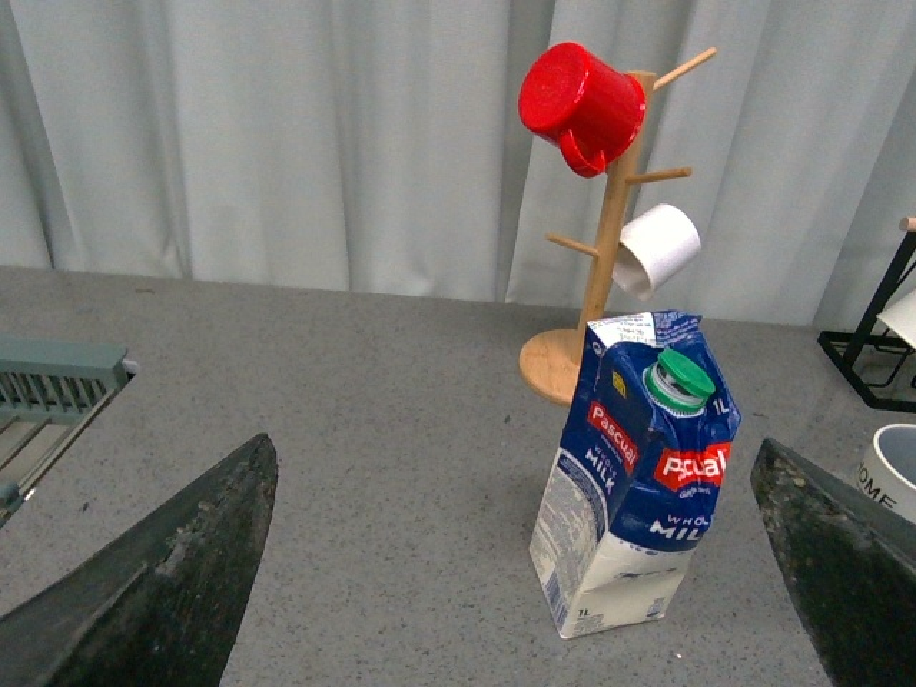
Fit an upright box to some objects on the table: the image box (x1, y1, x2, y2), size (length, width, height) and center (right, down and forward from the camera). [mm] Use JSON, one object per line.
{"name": "blue milk carton", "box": [530, 311, 740, 638], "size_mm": [84, 67, 201], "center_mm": [97, 92, 323]}

